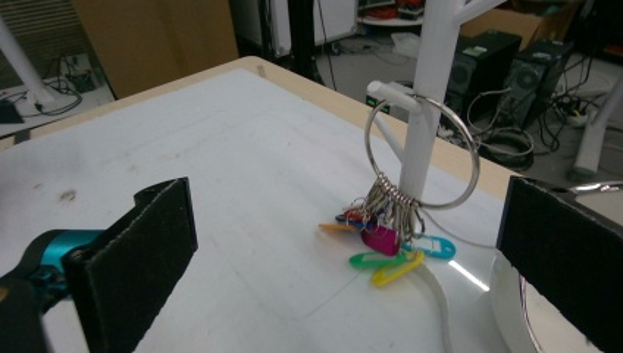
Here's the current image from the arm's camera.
Question: Give the depth of the white plastic peg stand located at (432, 66) relative to the camera.
Answer: 18.3 centimetres

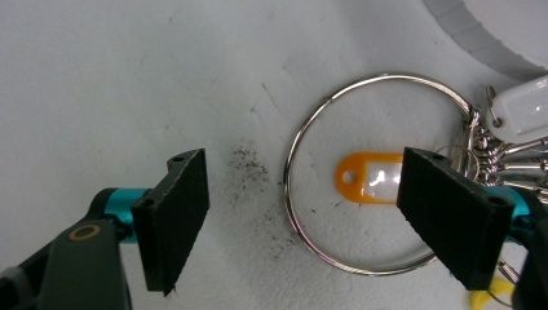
Question: Give the depth of the surface at (35, 159) relative to the camera.
Answer: 11.1 centimetres

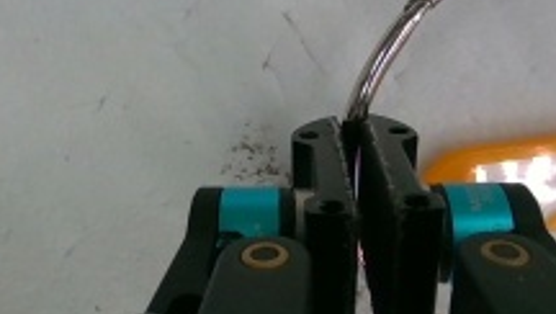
Question: Give the depth of the surface at (420, 60) relative to the camera.
Answer: 11.7 centimetres

